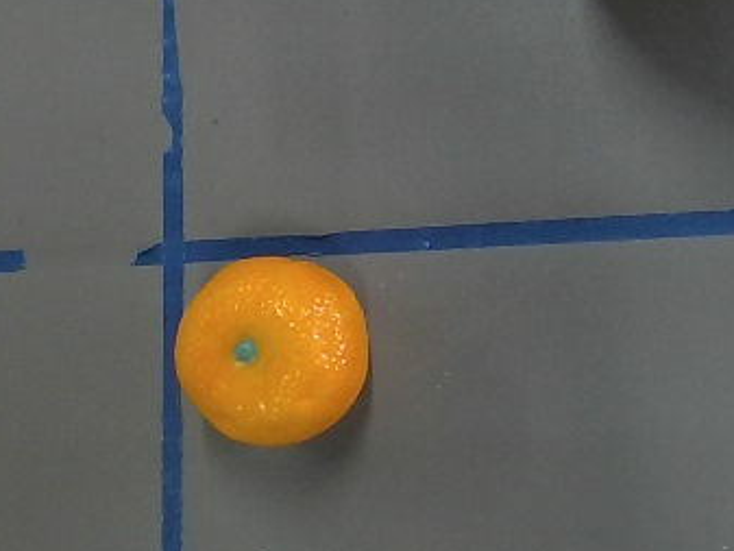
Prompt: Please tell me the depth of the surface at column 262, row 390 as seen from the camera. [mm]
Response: Somewhere near 372 millimetres.

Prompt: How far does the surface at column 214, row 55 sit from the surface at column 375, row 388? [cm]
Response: Roughly 16.3 centimetres in a straight line.

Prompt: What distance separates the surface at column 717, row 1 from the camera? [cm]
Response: It's 39.4 centimetres away.

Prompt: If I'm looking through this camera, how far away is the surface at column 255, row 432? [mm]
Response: The depth is 380 millimetres.

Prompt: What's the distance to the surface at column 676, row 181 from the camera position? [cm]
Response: Somewhere near 39.4 centimetres.

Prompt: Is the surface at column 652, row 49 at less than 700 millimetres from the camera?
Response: yep

